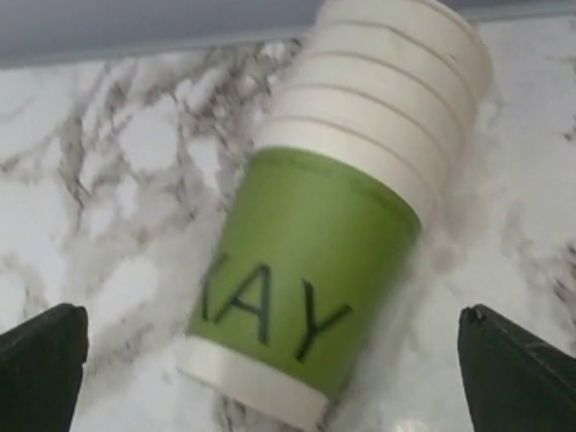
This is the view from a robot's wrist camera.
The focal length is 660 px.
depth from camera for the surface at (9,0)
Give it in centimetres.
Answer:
about 48.2 centimetres
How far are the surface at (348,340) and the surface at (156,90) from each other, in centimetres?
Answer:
about 23.8 centimetres
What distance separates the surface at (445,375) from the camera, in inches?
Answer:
about 11.1 inches
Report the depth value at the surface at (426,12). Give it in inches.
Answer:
about 10.9 inches
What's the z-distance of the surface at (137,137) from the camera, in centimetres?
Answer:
about 40.3 centimetres
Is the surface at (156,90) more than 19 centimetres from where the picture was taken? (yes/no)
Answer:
yes
